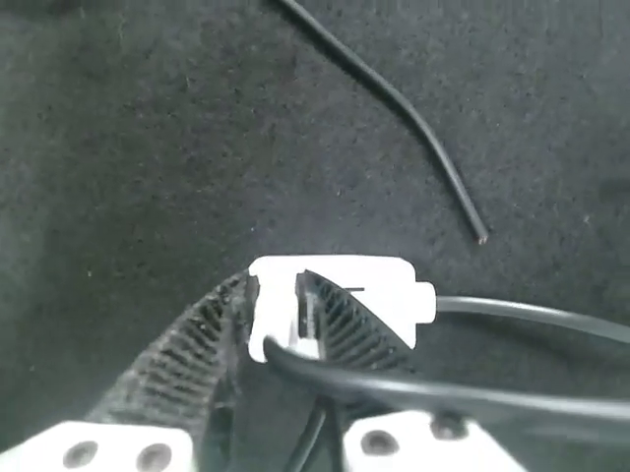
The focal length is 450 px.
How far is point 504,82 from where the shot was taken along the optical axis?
0.141m

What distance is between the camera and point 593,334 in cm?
14.8

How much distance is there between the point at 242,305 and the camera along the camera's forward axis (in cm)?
11.4

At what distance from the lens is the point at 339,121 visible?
13.9 centimetres

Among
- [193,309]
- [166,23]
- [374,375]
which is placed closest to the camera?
[374,375]

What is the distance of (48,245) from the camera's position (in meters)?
0.139

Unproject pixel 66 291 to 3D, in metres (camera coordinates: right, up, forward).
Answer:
(-0.076, -0.020, 0.140)

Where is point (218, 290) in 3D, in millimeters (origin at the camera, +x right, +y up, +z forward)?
(-24, -16, 119)

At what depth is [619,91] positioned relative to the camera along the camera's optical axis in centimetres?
14.2

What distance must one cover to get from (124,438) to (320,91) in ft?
0.347

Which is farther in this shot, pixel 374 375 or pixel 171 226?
pixel 171 226

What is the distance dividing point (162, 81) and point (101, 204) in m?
0.042

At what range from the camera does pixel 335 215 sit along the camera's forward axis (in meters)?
0.142

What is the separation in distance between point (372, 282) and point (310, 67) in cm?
6.8

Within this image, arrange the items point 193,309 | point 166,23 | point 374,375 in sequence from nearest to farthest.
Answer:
point 374,375 < point 193,309 < point 166,23

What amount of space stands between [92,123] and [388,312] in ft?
0.343

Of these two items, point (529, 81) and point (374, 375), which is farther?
point (529, 81)

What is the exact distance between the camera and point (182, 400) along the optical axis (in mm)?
84

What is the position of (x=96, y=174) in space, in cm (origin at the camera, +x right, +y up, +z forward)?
(-6.5, 1.7, 13.8)

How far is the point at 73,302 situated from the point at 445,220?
0.120 m

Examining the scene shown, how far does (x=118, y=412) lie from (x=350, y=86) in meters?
0.107

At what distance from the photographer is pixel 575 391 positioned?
14.9 cm
